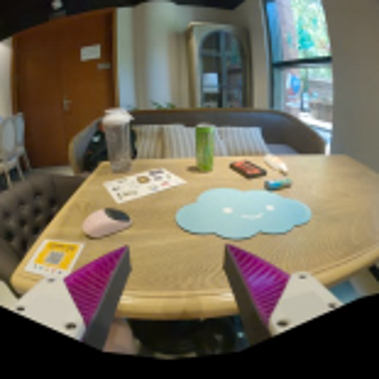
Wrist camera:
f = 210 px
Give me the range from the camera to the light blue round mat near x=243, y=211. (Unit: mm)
The depth is 481 mm.

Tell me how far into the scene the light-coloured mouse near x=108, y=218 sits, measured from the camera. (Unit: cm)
Estimated at 40.6 cm.

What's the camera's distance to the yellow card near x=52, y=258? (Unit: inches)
It's about 12.9 in away.

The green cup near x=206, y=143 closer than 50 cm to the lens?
No.

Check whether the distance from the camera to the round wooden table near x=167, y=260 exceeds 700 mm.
No.

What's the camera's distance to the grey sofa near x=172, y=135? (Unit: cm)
The grey sofa near x=172, y=135 sits about 148.1 cm away.

